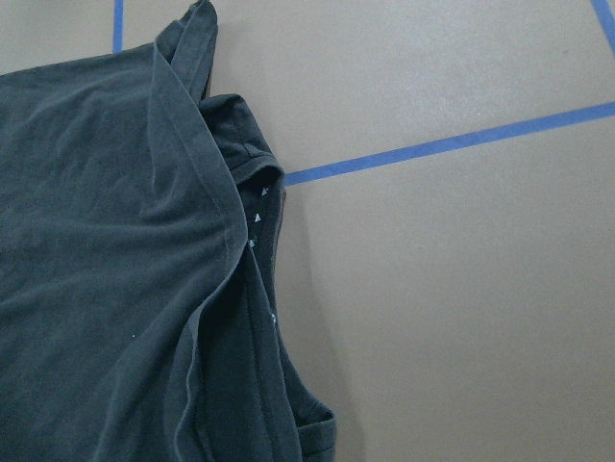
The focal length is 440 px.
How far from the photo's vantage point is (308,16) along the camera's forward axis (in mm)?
381

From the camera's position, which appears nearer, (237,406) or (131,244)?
(237,406)

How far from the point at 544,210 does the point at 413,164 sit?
0.090m

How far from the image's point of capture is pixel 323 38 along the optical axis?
0.370m

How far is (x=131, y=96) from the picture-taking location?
1.239 ft

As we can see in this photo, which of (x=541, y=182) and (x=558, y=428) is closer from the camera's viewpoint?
(x=558, y=428)

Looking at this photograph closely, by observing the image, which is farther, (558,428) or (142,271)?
(142,271)

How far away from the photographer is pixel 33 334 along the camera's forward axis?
1.121 feet

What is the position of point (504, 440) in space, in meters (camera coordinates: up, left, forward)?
(-0.121, -0.112, 0.254)

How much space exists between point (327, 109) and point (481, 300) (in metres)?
0.182

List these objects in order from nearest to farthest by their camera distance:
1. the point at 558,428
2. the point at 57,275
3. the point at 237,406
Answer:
the point at 558,428
the point at 237,406
the point at 57,275

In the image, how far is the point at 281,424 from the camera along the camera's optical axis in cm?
27.6

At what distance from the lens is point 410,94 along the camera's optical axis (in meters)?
0.335

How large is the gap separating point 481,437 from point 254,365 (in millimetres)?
145

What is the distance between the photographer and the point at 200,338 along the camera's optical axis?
1.016ft

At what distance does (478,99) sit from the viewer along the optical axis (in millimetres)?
322

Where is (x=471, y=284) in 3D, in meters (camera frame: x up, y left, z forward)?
(-0.035, -0.104, 0.284)

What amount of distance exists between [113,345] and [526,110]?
0.340m

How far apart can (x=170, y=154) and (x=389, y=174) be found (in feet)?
0.543

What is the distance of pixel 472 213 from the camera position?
0.298 m

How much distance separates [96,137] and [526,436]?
0.388m

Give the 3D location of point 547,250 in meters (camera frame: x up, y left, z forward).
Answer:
(-0.013, -0.150, 0.280)

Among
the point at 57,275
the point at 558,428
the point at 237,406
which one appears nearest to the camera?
the point at 558,428
